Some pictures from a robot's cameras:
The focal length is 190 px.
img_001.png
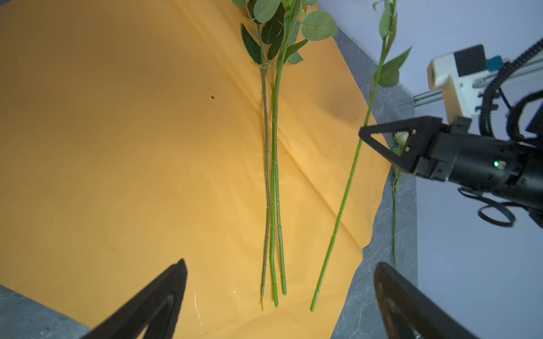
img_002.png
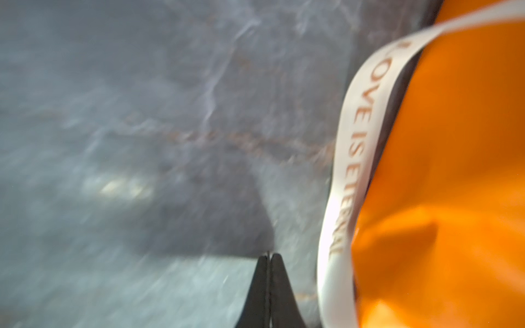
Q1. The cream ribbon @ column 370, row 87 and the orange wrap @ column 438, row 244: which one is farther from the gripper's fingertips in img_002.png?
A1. cream ribbon

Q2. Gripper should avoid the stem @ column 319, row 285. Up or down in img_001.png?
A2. up

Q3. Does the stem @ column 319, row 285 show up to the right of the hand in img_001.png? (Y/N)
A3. Y

